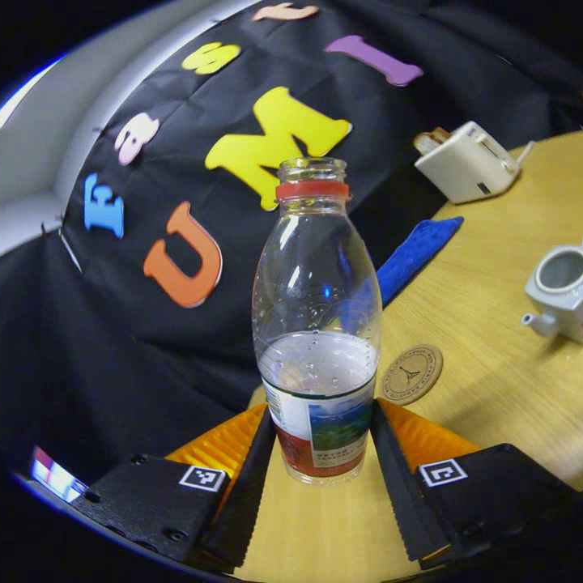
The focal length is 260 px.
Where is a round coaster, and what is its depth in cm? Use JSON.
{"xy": [410, 377], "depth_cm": 25.9}
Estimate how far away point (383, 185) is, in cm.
56.8
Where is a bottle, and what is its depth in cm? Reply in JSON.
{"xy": [316, 312], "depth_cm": 9.4}
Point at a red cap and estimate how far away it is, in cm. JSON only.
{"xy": [330, 189], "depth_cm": 9.2}
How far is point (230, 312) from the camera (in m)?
0.711
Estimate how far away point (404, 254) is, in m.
0.538
